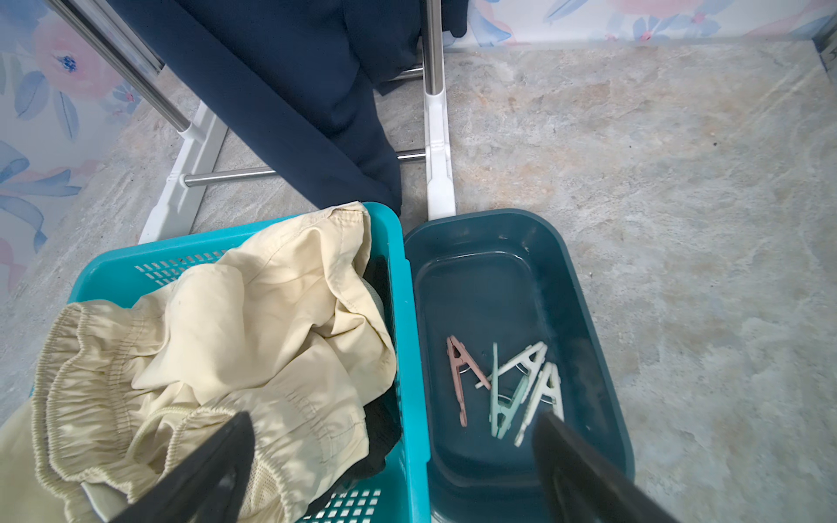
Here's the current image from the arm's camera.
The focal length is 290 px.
the dark bin at column 485, row 301 left-right relation to gripper:
Right
camera range to the dark bin at column 485, row 301:
331 millimetres
the teal basket at column 407, row 317 distance from fingertips:
142 millimetres
